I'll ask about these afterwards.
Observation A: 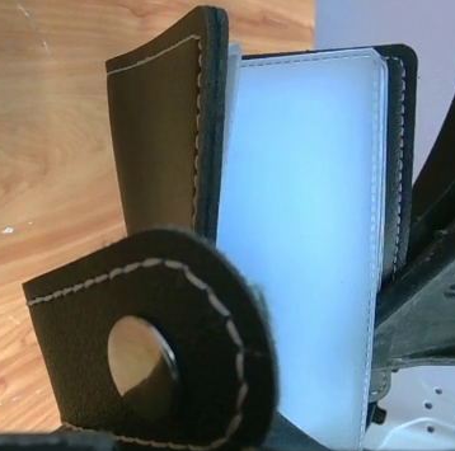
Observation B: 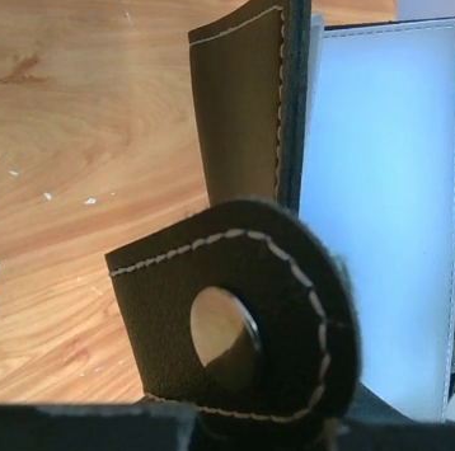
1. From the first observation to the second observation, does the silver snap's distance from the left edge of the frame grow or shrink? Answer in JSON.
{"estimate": "grow"}
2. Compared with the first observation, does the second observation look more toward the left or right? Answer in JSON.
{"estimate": "left"}
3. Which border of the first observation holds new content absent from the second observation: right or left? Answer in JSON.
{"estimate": "right"}
